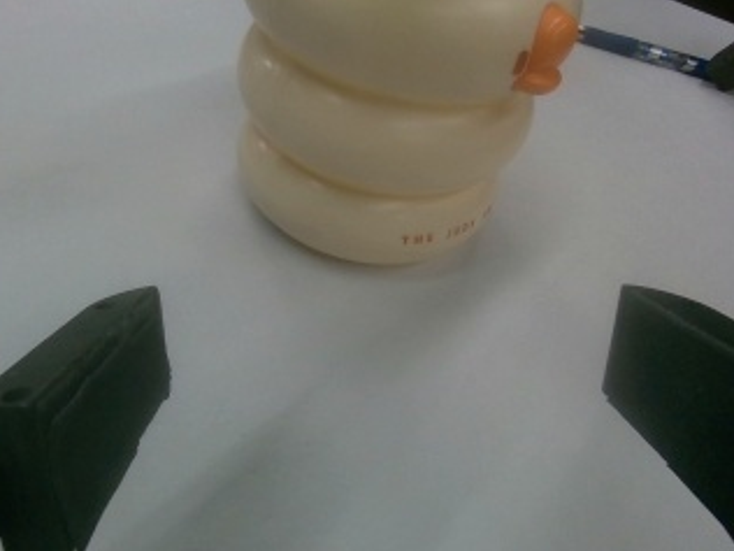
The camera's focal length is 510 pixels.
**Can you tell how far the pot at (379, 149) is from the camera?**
roughly 14.6 cm

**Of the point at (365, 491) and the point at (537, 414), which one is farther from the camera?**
the point at (537, 414)

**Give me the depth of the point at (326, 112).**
roughly 14.3 cm

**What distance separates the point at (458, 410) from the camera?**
roughly 15.9 cm

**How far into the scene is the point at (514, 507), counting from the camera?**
roughly 14.3 cm

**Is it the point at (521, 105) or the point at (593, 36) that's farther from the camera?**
the point at (593, 36)

